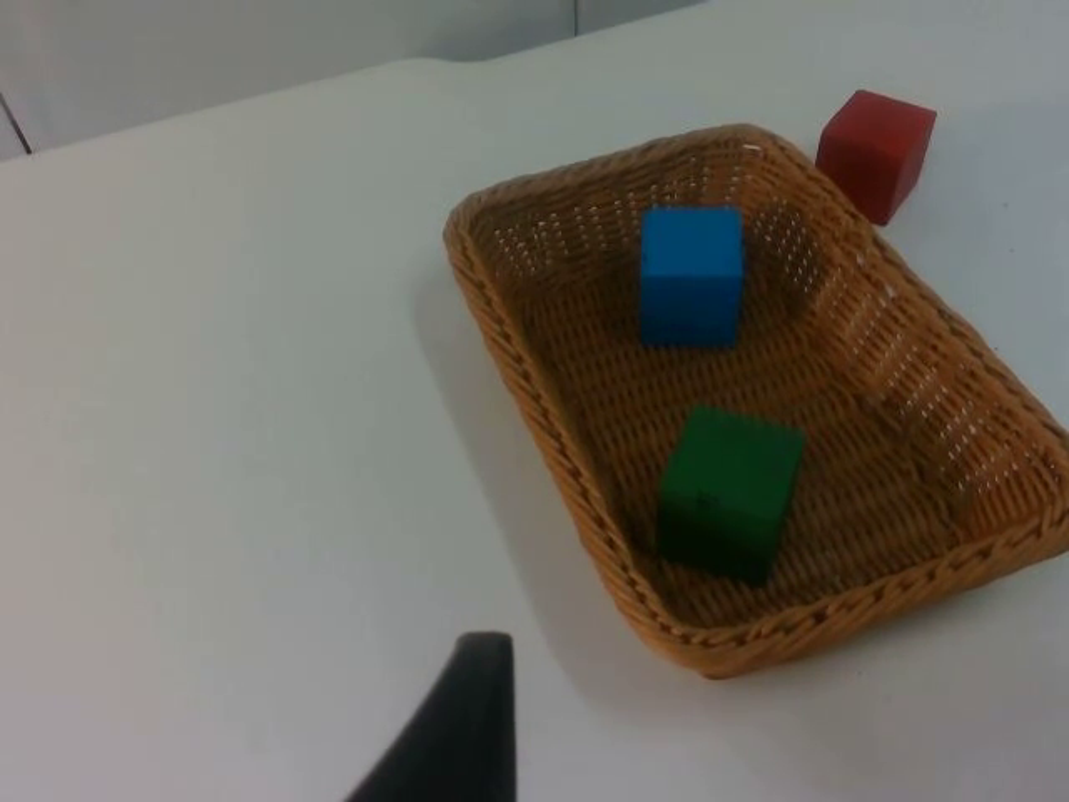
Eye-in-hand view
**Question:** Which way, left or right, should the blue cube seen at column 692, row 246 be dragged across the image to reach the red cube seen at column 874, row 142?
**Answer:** right

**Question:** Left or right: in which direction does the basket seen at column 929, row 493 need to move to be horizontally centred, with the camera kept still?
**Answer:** left

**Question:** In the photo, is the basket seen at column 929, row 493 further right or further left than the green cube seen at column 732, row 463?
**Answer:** right

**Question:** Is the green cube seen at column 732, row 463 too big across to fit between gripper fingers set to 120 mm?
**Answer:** no

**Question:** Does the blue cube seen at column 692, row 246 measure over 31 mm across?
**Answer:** yes

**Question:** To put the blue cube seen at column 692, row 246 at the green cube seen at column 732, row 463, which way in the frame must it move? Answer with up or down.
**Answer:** down

